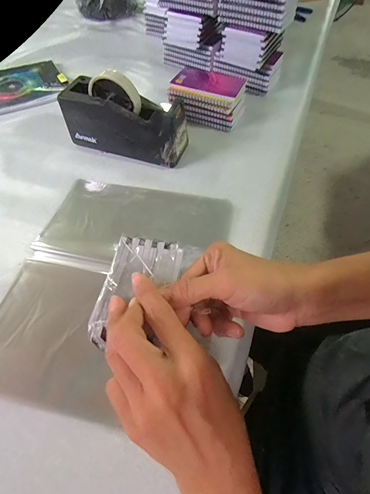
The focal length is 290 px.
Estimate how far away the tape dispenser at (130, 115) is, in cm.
48.3
